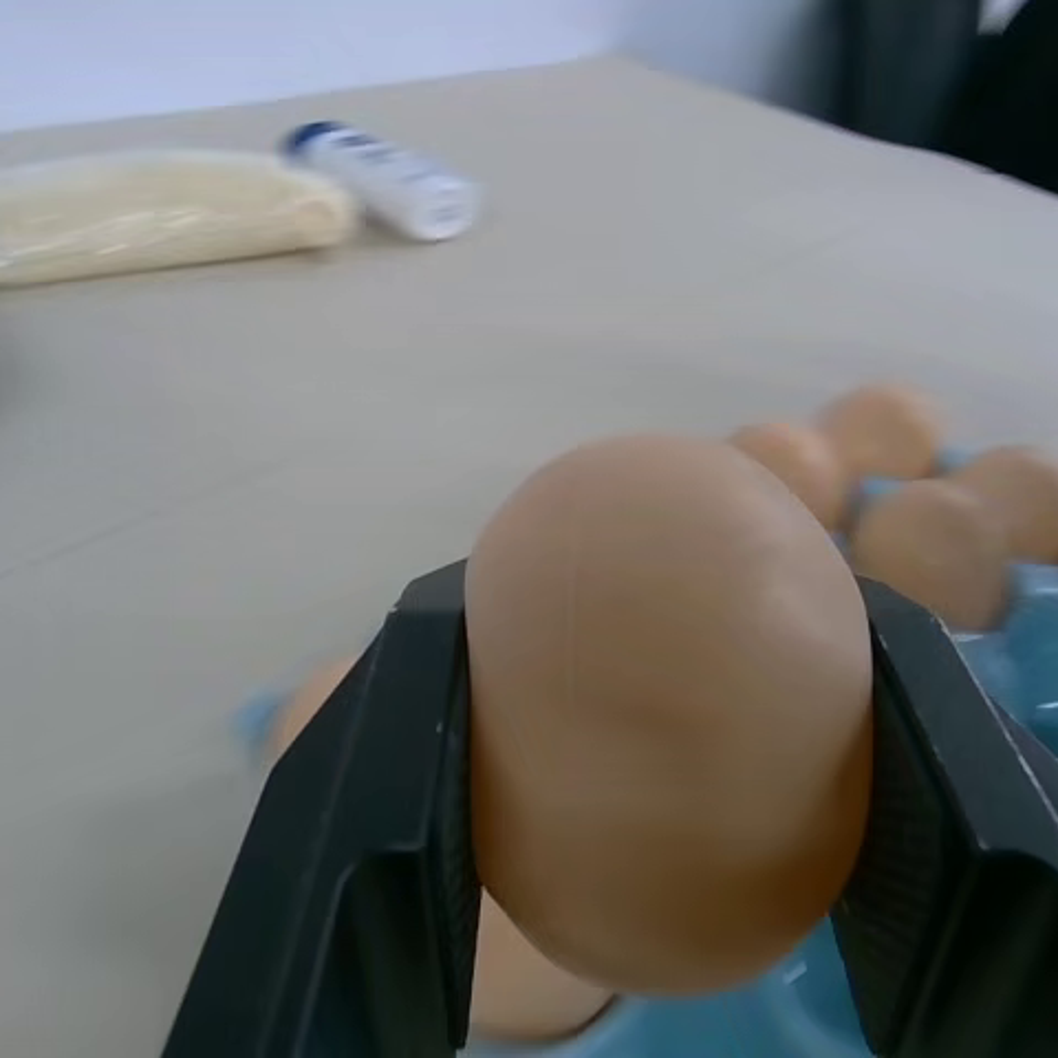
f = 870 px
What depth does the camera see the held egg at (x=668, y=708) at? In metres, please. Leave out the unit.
0.066
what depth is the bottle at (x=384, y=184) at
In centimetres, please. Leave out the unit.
43.4
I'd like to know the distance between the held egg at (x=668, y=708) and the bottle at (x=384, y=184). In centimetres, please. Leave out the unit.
42.7
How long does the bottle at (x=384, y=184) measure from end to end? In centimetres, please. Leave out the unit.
11.2
